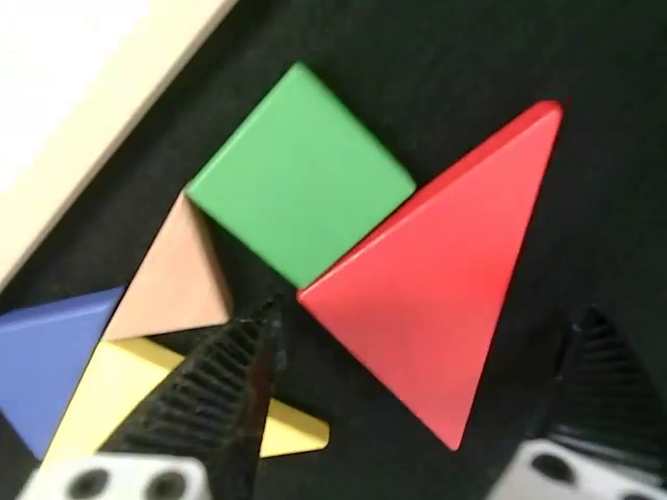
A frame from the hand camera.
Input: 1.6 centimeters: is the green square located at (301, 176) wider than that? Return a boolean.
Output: True
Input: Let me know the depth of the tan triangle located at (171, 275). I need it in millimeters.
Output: 115 millimeters or so.
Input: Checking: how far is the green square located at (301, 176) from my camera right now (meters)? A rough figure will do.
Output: Somewhere near 0.10 meters.
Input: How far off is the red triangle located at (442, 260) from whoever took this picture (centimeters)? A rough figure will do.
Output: The red triangle located at (442, 260) sits about 12 centimeters away.
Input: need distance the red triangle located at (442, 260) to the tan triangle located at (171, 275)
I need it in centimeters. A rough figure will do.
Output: Roughly 7 centimeters.
